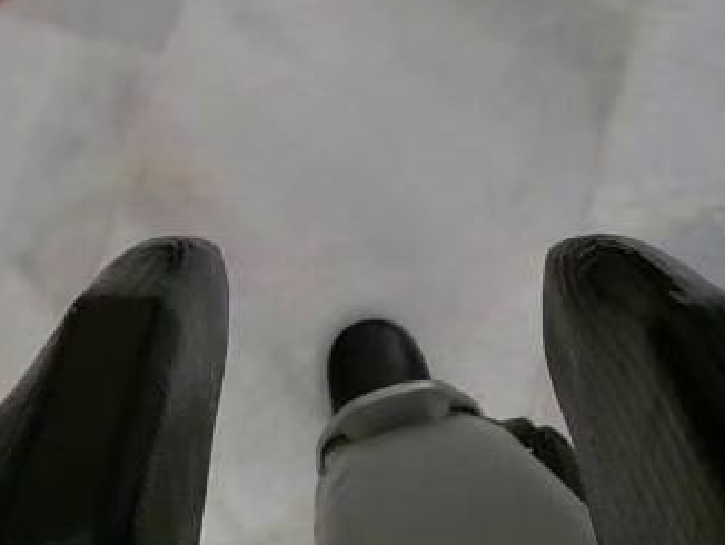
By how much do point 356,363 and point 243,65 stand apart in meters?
0.233

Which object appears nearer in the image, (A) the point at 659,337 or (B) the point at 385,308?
(A) the point at 659,337

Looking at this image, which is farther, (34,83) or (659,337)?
(34,83)

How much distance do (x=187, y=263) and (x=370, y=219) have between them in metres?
0.563

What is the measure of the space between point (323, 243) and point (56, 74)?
0.241 m

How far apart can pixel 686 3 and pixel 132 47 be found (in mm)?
407

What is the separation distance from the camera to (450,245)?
650 millimetres

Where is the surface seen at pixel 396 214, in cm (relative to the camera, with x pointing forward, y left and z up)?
(65.2, -2.4, 4.2)

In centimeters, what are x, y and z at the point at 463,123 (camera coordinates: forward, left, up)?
(65.2, -7.2, 10.7)

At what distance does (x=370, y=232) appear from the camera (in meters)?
0.653

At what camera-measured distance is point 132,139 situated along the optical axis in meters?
0.665

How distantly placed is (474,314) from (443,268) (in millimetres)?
39

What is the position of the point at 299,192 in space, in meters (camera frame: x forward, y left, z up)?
(0.656, 0.046, 0.058)

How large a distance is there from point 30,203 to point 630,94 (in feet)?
1.466

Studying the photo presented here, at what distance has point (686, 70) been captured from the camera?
0.650 meters

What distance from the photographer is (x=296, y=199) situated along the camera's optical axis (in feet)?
2.154

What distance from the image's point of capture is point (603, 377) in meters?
0.088

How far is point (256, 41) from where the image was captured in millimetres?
662

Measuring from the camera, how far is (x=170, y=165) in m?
0.663

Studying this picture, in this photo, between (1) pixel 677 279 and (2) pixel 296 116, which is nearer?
(1) pixel 677 279

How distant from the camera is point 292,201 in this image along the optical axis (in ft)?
2.153
